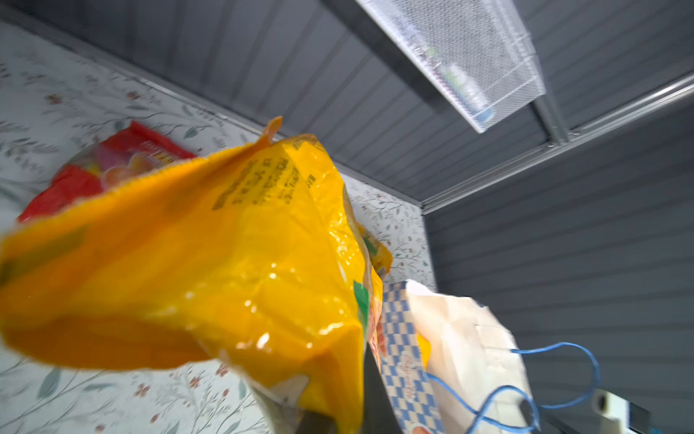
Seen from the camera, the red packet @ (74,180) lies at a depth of 11.6 in.
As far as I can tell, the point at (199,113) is 18.7 in from the camera.
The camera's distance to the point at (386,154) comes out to 28.3 in.
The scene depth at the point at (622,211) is 22.9 in.
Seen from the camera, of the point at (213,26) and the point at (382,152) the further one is the point at (382,152).
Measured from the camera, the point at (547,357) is 24.8 in away.
